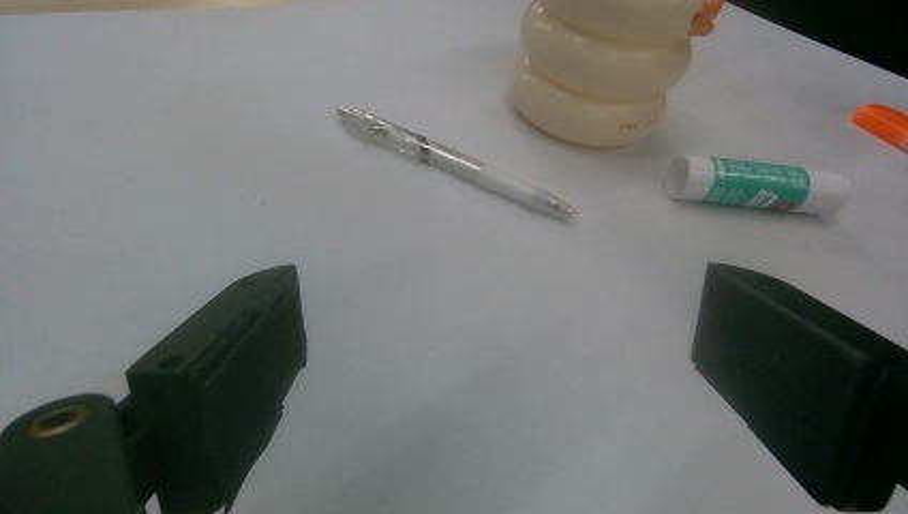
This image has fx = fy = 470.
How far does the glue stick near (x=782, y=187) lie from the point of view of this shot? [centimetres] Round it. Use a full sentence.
The distance between the lens and the glue stick near (x=782, y=187) is 25 centimetres.
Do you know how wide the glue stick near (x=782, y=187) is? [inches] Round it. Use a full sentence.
The width across the glue stick near (x=782, y=187) works out to 1 inch.
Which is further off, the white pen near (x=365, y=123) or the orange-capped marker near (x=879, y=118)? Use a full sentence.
Depth comparison of the white pen near (x=365, y=123) and the orange-capped marker near (x=879, y=118): the farther is the orange-capped marker.
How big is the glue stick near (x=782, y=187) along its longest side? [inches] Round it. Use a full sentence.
A ruler laid along the glue stick near (x=782, y=187) would read about 4 inches.
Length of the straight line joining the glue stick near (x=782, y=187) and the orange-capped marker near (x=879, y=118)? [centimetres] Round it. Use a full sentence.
The direct distance between the glue stick near (x=782, y=187) and the orange-capped marker near (x=879, y=118) works out to 20 centimetres.
